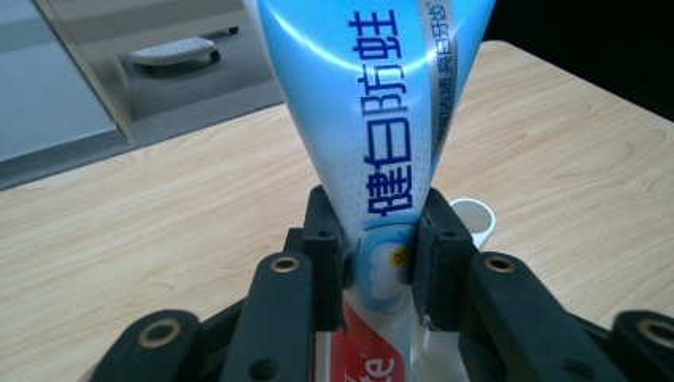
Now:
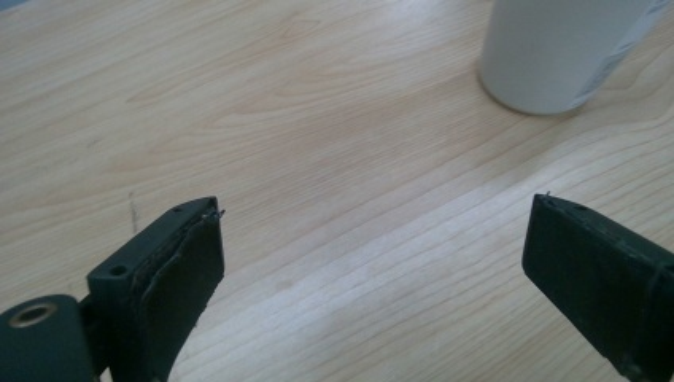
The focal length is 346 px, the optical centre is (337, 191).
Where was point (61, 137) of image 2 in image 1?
out of view
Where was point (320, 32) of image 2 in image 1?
[170, 302]
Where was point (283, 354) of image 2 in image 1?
out of view
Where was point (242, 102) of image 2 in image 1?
out of view
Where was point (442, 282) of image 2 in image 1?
out of view
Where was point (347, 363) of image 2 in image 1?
out of view
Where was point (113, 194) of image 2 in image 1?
out of view
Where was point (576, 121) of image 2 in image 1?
out of view
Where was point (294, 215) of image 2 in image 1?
out of view
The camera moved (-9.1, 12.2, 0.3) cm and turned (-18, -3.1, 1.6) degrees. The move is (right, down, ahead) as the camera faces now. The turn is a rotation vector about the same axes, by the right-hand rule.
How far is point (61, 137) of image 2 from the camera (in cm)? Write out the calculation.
Same point in image 1: out of view, so can't triangulate
Estimated depth ≈ 25.0 cm
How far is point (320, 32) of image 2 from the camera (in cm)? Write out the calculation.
Same point in image 1: (170, 302)
Lens distortion: small
With the camera's turn undone = (170, 302) rotated by (18, 3.1, -1.6) degrees = (202, 192)
Disparity in y = 192 − 32 = 160 px
Pixels from centre = 192 − 191 = 1 px
Depth = (focal length × move down − pixels from centre × move ahead) / disparity = (346 × 12.2 − 1 × 0.3) / 160 = (4221.2 − 0.3) / 160 = 4220.9 / 160 = 26.4 cm
